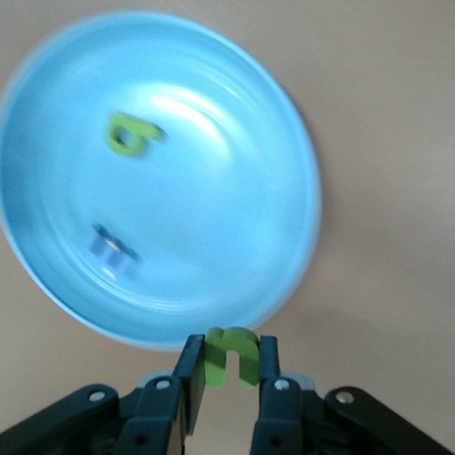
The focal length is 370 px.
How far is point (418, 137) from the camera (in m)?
0.216
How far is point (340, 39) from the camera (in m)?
0.206
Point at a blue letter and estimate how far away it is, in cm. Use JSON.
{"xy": [113, 249], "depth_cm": 24.9}
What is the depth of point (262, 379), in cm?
12.5
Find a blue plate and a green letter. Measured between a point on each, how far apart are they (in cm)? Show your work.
Blue plate: pixel (232, 237), depth: about 23.9 cm
Green letter: pixel (135, 134), depth: about 22.3 cm
Offset in the image plane: about 8.6 cm
Depth offset = 23.9 - 22.3 = 1.6 cm
Distance = sqrt(offset in the image plane^2 + depth offset^2) = sqrt(8.6^2 + 1.6^2) = 8.7 cm
